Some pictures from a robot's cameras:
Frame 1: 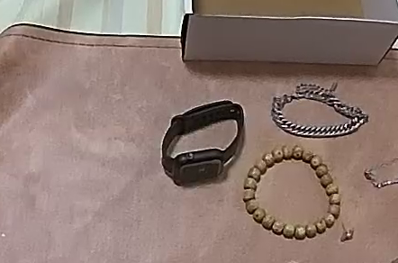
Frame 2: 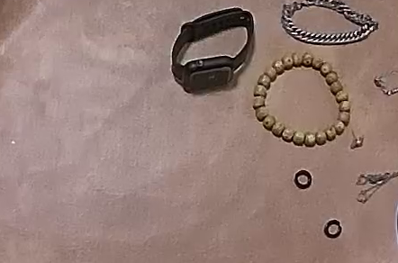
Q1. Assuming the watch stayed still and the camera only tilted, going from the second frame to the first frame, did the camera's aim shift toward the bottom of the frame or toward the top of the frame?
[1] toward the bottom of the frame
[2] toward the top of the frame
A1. 2

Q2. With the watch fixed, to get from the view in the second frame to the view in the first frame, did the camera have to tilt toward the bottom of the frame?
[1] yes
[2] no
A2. 2

